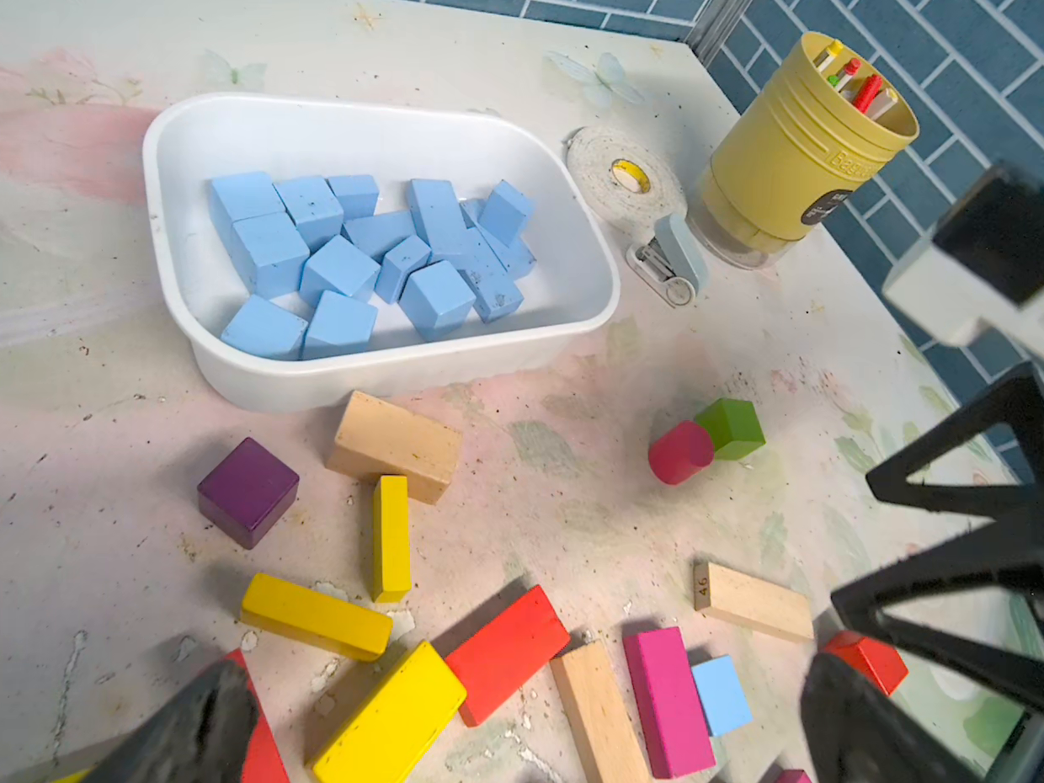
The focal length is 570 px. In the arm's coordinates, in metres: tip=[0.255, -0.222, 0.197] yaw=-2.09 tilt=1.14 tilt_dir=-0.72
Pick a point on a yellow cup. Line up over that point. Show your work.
Yellow cup: at (802, 150)
Spot straight below the gripper: (350, 728)
Gap right in the image ≈ 0.264 m
Gap up in the image ≈ 0.354 m
Image right, in the arm's axes = (cos(yaw), sin(yaw)) = (cos(-2.09), sin(-2.09)) = (-0.496, -0.868)
Image up, in the arm's axes = (-sin(yaw), cos(yaw)) = (0.868, -0.496)
Move = gap right × image right + gap up × image up = 0.264 × (-0.496, -0.868) + 0.354 × (0.868, -0.496) = (0.176, -0.405) m
Goal = tip + move = (0.255, -0.222) + (0.176, -0.405) = (0.431, -0.627) m
Length of the move = √(0.176² + (-0.405)²) = 0.442 m
Lined up before moving (within 0.02 m)? 0.442 ≥ 0.02, so no
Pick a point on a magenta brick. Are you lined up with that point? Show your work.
Magenta brick: at (656, 652)
Spot straight below the gripper: (350, 728)
Gap right in the image ≈ 0.149 m
Gap up in the image ≈ 0.035 m
Image right, in the arm's axes = (cos(yaw), sin(yaw)) = (cos(-2.09), sin(-2.09)) = (-0.496, -0.868)
Image up, in the arm's axes = (-sin(yaw), cos(yaw)) = (0.868, -0.496)
Move = gap right × image right + gap up × image up = 0.149 × (-0.496, -0.868) + 0.035 × (0.868, -0.496) = (-0.044, -0.147) m
Goal = tip + move = (0.255, -0.222) + (-0.044, -0.147) = (0.211, -0.369) m
Length of the move = √((-0.044)² + (-0.147)²) = 0.153 m
Lined up (within 0.02 m)? 0.153 ≥ 0.02, so no
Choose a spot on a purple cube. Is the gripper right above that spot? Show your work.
Purple cube: at (247, 490)
Spot straight below the gripper: (350, 728)
Gap right in the image ≈ -0.056 m
Gap up in the image ≈ 0.078 m
Image right, in the arm's axes = (cos(yaw), sin(yaw)) = (cos(-2.09), sin(-2.09)) = (-0.496, -0.868)
Image up, in the arm's axes = (-sin(yaw), cos(yaw)) = (0.868, -0.496)
Move = gap right × image right + gap up × image up = -0.056 × (-0.496, -0.868) + 0.078 × (0.868, -0.496) = (0.095, 0.010) m
Goal = tip + move = (0.255, -0.222) + (0.095, 0.010) = (0.350, -0.212) m
Length of the move = √(0.095² + 0.010²) = 0.096 m
Lined up (within 0.02 m)? 0.096 ≥ 0.02, so no
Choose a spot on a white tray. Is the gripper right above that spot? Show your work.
White tray: at (224, 132)
Spot straight below the gripper: (350, 728)
Gap right in the image ≈ -0.115 m
Gap up in the image ≈ 0.248 m
Image right, in the arm's axes = (cos(yaw), sin(yaw)) = (cos(-2.09), sin(-2.09)) = (-0.496, -0.868)
Image up, in the arm's axes = (-sin(yaw), cos(yaw)) = (0.868, -0.496)
Move = gap right × image right + gap up × image up = -0.115 × (-0.496, -0.868) + 0.248 × (0.868, -0.496) = (0.272, -0.023) m
Goal = tip + move = (0.255, -0.222) + (0.272, -0.023) = (0.527, -0.245) m
Length of the move = √(0.272² + (-0.023)²) = 0.273 m
Lined up (within 0.02 m)? 0.273 ≥ 0.02, so no
